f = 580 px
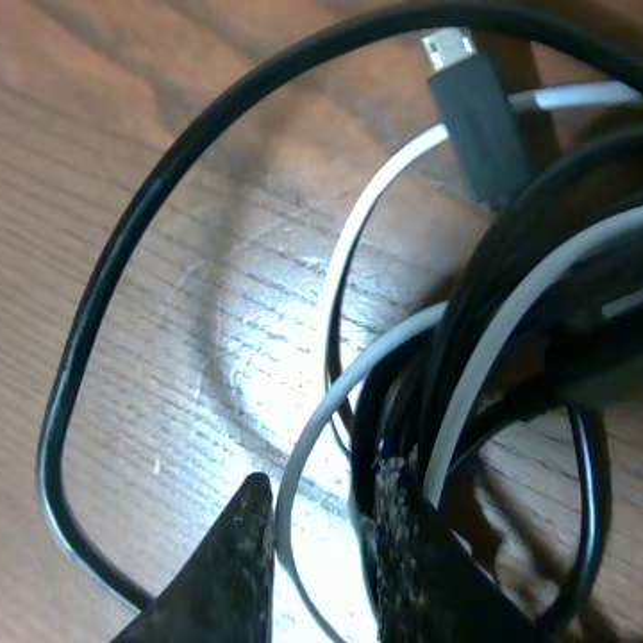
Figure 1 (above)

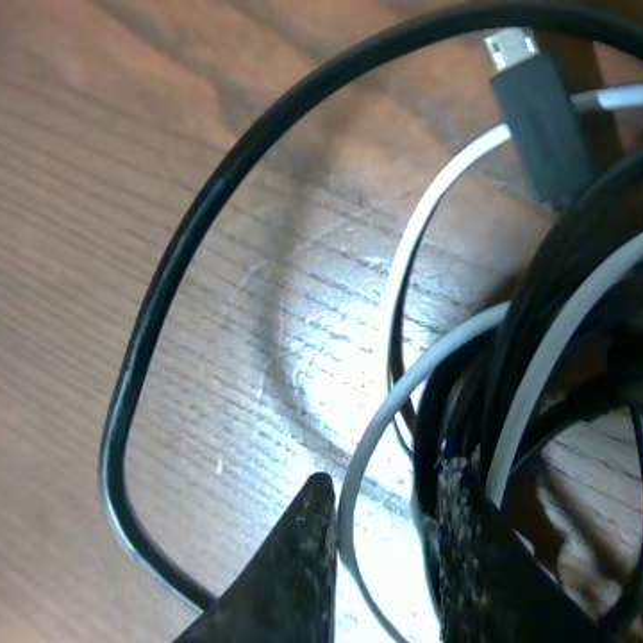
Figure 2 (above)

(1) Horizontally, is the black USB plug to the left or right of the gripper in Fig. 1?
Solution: Right
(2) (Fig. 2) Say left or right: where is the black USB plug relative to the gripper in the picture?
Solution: Right
